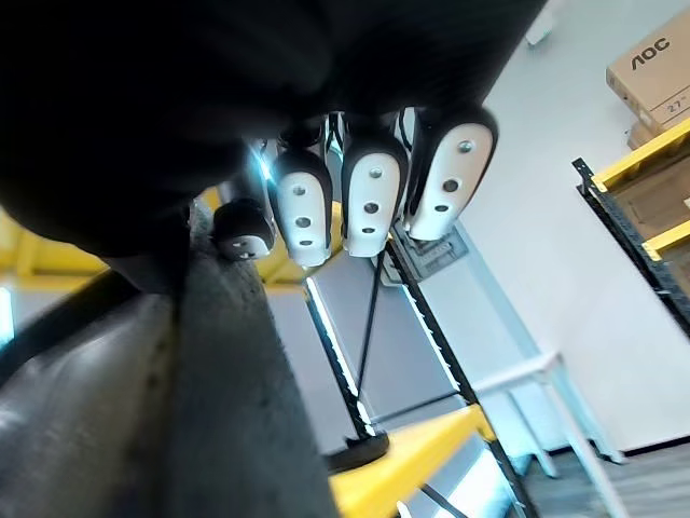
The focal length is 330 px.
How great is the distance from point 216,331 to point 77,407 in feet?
0.125

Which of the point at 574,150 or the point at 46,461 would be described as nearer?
the point at 46,461

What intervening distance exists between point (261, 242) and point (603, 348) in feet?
7.567

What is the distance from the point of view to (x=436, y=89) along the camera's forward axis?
0.215 ft

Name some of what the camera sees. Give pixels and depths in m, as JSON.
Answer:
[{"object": "housing", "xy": [217, 409], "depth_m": 0.074}]

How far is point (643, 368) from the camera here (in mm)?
1698

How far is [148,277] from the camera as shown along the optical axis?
83 mm

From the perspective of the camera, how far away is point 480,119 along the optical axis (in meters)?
0.075

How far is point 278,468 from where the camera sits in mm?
83

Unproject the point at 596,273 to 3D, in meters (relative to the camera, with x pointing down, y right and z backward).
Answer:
(0.019, 1.460, -1.836)

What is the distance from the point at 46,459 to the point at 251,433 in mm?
49

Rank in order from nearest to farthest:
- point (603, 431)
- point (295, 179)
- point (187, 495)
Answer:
point (187, 495) → point (295, 179) → point (603, 431)

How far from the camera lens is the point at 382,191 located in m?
0.101

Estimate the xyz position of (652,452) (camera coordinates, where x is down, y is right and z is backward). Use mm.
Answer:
(975, 1686, -1702)

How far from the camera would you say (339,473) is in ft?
2.330

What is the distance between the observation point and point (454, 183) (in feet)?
0.320

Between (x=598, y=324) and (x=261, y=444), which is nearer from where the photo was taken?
(x=261, y=444)

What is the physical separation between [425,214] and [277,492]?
9.2 centimetres
